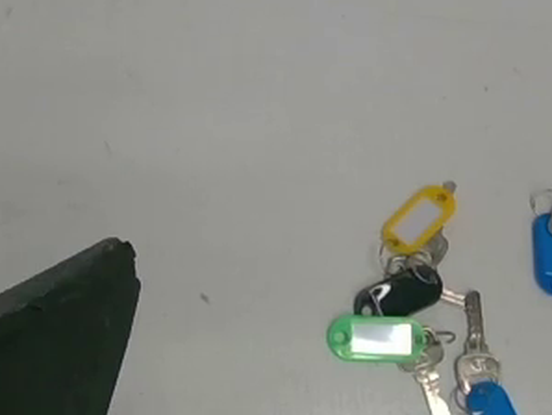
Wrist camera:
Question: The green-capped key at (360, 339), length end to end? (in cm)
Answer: 5

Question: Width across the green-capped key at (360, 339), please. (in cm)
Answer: 2

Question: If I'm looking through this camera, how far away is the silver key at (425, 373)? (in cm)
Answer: 36

